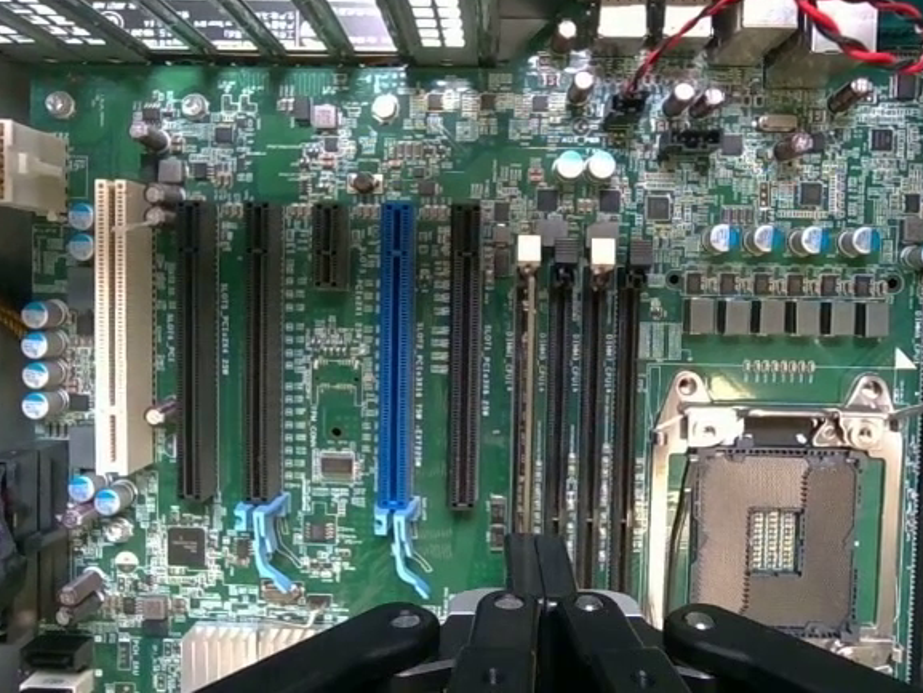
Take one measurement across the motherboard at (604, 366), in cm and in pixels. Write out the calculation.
Actual size ~ 26.7 cm
Edges: (65, 377), (922, 360)
Apparent size = sqrt((922 - 65)**2 + (377 - 360)**2) = 857 px
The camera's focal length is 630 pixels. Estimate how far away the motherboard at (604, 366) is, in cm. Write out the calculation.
Distance from the camera = focal length * actual size / apparent size = 630 * 26.7 / 857 = 19.6 cm
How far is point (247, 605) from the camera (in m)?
0.199
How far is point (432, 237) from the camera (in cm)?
19.4
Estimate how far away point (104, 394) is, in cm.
18.3
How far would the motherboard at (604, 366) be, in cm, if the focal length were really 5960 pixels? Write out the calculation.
Distance from the camera = focal length * actual size / apparent size = 5960 * 26.7 / 857 = 185.7 cm
